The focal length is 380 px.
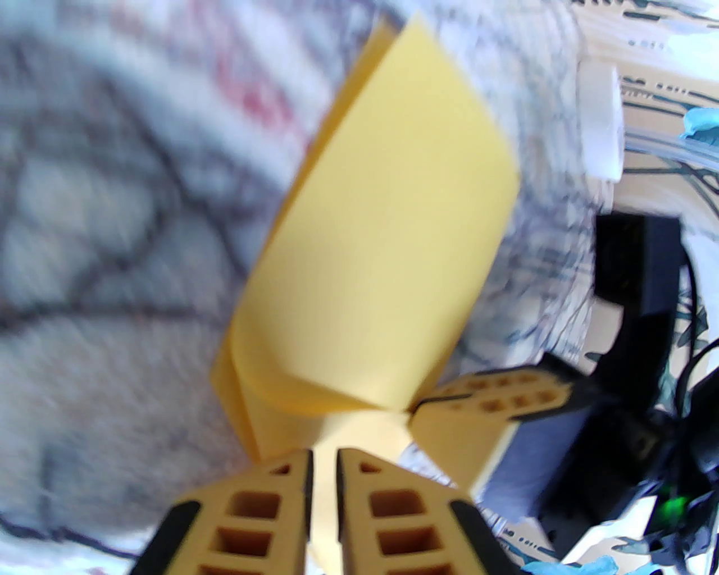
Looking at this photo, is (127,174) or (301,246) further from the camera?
(301,246)

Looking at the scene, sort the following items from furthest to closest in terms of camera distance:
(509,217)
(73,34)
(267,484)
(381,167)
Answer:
(509,217)
(381,167)
(267,484)
(73,34)

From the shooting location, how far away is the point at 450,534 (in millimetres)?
50

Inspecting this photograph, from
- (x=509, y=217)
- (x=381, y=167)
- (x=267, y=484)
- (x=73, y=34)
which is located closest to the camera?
(x=73, y=34)

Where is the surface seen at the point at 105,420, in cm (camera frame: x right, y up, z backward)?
(-4.4, -2.9, -6.1)

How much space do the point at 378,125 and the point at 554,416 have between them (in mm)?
110

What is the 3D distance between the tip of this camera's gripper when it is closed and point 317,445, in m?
0.014

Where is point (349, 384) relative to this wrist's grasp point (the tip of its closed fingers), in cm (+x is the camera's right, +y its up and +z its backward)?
(1.2, 1.4, -1.5)

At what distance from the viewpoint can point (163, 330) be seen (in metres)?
0.066

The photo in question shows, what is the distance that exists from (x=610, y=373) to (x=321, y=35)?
173mm

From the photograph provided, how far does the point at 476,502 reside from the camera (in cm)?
11.3

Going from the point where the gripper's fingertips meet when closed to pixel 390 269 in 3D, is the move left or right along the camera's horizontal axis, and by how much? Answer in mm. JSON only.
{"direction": "right", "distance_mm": 23}

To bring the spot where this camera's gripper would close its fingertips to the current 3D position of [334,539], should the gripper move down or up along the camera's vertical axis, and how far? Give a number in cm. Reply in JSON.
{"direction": "down", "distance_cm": 6.6}

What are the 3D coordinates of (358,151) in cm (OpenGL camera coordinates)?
(0.8, 3.0, -8.7)

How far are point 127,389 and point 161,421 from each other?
0.011 m

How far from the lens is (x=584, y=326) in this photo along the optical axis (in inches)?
18.95

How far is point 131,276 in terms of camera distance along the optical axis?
60 mm

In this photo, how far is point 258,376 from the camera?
3.32 inches

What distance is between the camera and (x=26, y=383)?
0.159 ft

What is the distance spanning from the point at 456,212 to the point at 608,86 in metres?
0.251

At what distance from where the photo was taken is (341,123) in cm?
8.2

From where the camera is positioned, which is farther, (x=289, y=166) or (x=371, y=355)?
(x=371, y=355)

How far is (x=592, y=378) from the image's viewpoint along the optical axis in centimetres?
12.7

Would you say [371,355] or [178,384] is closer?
[178,384]

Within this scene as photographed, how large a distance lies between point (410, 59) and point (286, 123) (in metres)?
0.048

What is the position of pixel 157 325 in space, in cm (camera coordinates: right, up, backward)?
(-3.2, -0.9, -6.5)

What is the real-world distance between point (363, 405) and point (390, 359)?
0.056 ft
